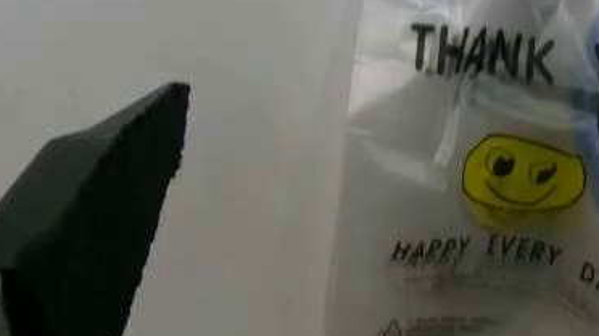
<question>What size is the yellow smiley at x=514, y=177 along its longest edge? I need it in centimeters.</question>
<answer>close to 10.1 centimeters</answer>
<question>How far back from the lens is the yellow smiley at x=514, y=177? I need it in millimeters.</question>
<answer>Around 425 millimeters.</answer>
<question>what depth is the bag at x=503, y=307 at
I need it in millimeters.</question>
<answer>I'd say 452 millimeters.</answer>
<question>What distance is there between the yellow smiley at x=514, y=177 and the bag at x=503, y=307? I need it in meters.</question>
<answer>Estimated: 0.092 meters.</answer>
